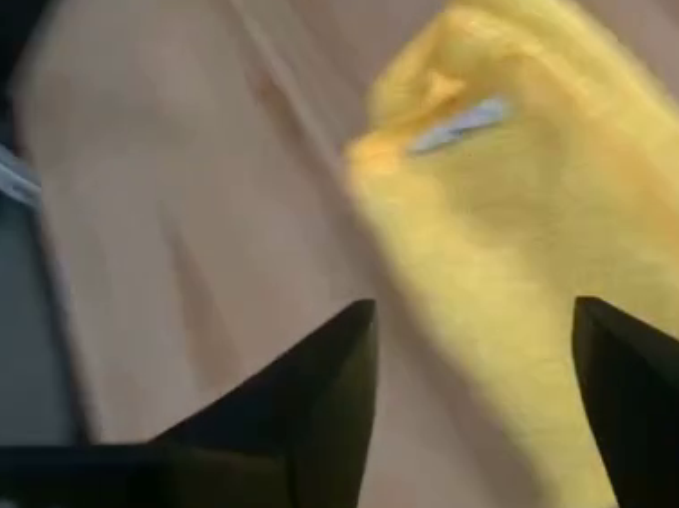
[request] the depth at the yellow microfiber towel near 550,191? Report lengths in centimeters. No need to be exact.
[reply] 18 cm
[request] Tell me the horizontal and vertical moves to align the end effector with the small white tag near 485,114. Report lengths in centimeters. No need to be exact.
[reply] right: 1 cm / up: 2 cm
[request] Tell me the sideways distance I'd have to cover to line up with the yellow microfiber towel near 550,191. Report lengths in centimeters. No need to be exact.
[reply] right: 3 cm
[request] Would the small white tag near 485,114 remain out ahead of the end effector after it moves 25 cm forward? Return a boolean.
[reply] false
